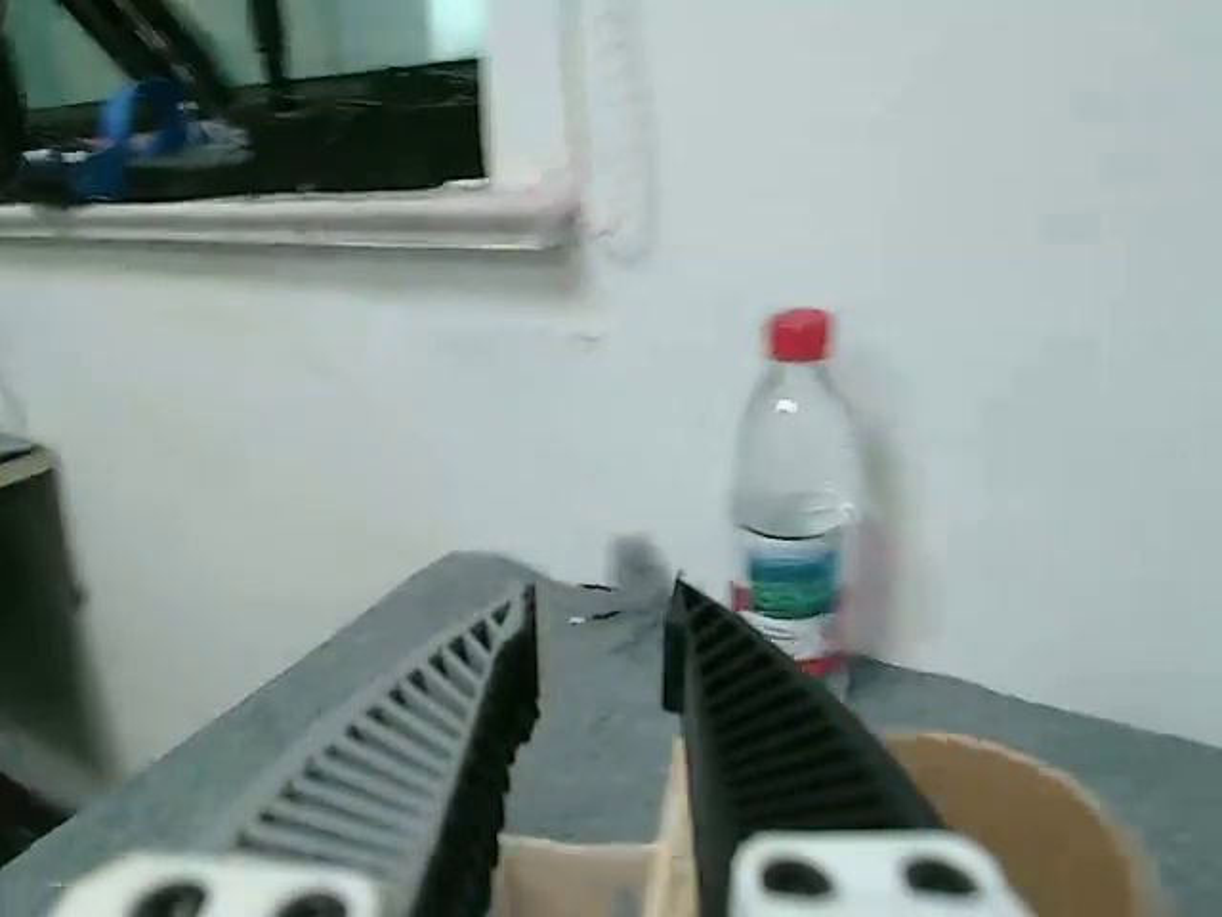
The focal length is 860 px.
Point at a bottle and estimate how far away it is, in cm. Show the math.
Position in the image: (795, 497)
Edge pixels: (731, 497), (857, 506)
Size in pixels = √((857 - 731)² + (506 - 497)²) = 126 px
True size ≈ 6.1 cm
Depth = focal length × true size / size in pixels = 860 × 6.1 / 126 = 41.6 cm
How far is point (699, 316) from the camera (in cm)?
49.8
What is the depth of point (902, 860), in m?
0.072
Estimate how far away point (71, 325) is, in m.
0.832
